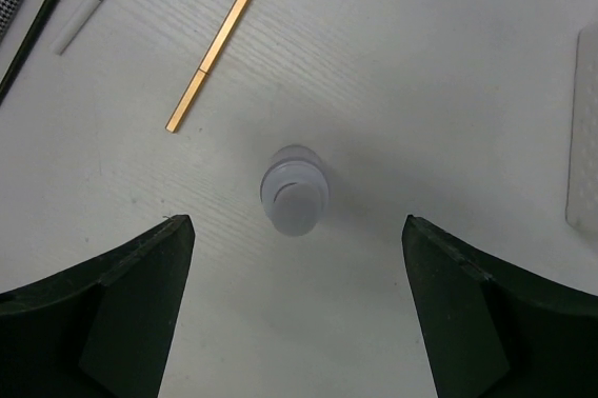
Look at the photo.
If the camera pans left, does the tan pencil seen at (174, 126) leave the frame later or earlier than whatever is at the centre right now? later
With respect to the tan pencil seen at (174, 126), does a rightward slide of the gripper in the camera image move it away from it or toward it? away from it
